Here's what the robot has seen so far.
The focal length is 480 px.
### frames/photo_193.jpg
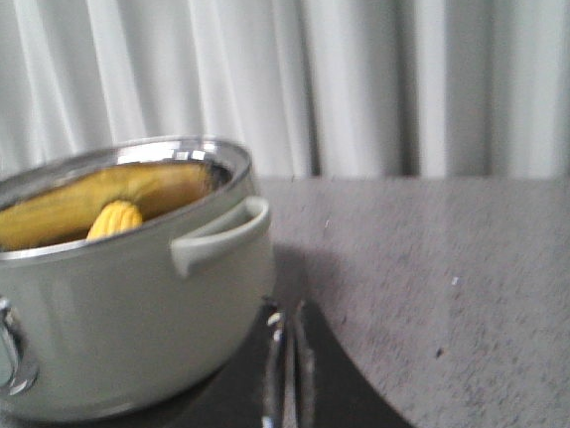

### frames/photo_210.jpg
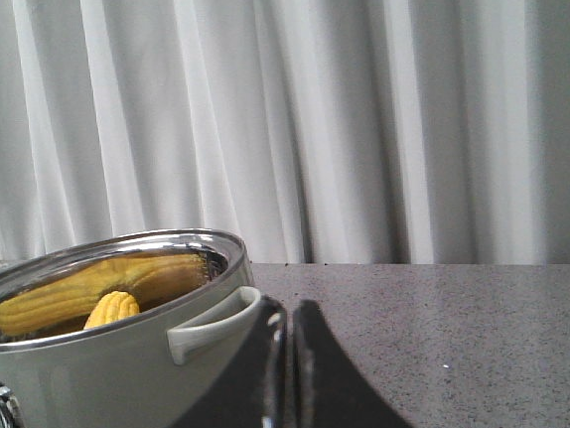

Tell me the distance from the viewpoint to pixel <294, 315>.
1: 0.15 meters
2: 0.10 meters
2
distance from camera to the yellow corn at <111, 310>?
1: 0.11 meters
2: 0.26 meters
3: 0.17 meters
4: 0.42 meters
4
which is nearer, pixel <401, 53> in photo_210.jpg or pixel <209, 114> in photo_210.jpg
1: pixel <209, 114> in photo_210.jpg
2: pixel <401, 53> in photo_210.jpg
2
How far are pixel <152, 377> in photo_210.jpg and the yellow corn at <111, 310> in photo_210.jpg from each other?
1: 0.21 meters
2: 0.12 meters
2
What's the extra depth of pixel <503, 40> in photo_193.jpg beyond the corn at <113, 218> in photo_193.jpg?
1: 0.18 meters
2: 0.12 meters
1
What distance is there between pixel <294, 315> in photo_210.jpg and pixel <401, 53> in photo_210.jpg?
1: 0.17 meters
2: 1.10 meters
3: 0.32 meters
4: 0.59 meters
4
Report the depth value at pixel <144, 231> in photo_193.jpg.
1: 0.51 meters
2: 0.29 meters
2
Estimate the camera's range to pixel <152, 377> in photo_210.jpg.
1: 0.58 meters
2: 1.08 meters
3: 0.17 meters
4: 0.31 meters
4
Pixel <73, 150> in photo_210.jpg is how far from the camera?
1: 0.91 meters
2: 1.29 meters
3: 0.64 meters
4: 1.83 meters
1
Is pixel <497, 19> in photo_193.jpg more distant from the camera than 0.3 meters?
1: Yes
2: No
1
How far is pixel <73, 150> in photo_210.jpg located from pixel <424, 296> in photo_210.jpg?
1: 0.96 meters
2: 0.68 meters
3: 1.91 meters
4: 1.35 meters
2
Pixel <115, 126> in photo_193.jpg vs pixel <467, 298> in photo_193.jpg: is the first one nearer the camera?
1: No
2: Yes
1
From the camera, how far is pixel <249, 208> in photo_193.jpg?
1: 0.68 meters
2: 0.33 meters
2
